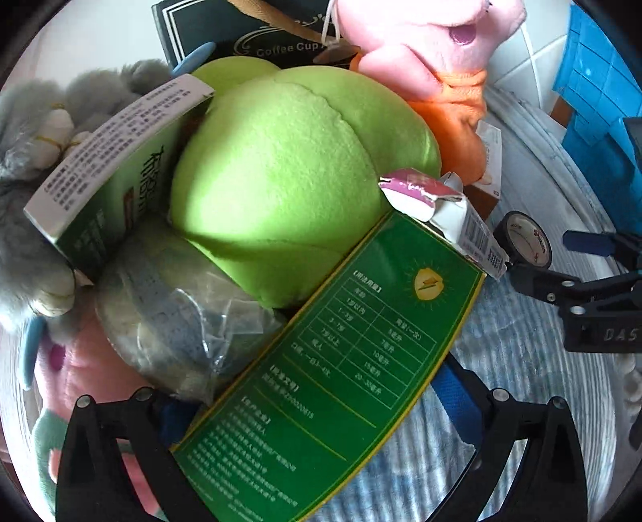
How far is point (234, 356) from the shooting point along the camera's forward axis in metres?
0.073

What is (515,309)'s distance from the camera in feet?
0.424

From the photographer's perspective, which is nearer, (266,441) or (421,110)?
(266,441)

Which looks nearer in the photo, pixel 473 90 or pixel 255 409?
pixel 255 409

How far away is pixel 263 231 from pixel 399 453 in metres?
0.126

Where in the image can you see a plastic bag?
[180,317]

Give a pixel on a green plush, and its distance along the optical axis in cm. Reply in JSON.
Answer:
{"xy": [280, 169], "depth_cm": 6.9}

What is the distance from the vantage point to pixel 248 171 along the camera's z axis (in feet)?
0.228

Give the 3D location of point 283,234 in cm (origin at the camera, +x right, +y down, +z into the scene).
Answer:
(-1.1, -1.2, 7.7)

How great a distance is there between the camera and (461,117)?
0.349 ft

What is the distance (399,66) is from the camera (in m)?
0.085

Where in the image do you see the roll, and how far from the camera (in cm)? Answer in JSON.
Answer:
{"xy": [526, 240], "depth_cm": 15.2}

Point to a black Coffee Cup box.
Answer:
(240,36)

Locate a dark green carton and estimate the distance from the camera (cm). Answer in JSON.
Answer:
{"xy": [321, 378], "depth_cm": 7.3}

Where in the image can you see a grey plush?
(31, 132)

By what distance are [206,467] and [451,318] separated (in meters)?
0.103

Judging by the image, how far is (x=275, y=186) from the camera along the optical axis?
0.232 feet

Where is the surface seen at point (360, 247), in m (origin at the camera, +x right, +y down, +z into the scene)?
(0.015, -0.009, 0.091)

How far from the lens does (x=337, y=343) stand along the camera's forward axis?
0.254ft

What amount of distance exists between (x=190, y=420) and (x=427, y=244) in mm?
113

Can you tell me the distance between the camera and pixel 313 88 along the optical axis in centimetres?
6.9

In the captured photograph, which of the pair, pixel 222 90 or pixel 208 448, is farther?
pixel 222 90

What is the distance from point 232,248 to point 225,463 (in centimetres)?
7.5
